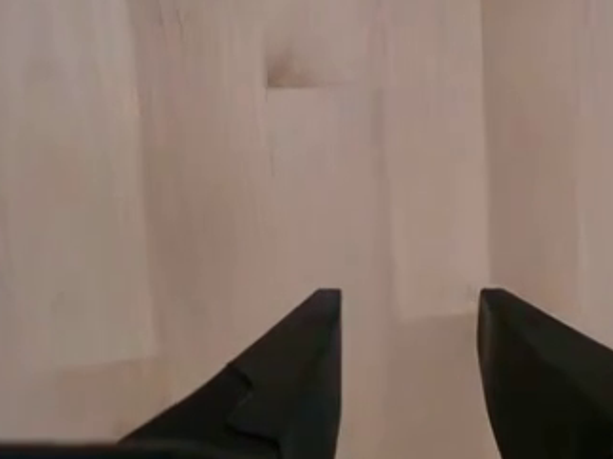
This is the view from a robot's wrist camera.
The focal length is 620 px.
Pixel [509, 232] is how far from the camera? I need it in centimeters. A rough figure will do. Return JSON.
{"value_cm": 27}
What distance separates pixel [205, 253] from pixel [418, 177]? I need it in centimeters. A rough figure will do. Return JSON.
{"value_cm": 9}
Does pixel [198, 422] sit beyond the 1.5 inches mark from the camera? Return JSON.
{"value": true}
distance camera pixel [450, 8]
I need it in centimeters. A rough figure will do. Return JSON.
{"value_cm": 25}
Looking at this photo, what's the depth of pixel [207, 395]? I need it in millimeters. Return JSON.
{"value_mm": 68}
